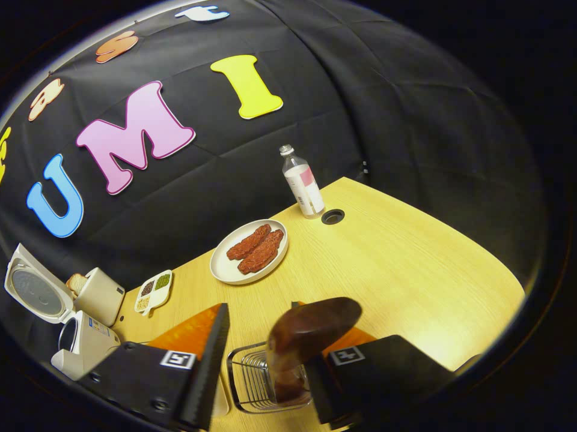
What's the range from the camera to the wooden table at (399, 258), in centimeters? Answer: 27.1 centimeters
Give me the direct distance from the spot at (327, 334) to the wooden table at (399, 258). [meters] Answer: 0.264 meters
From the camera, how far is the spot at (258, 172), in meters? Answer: 0.610 meters
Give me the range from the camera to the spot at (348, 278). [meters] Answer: 0.284 meters
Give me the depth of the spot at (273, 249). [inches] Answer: 15.8 inches
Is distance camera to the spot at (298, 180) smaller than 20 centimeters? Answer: no
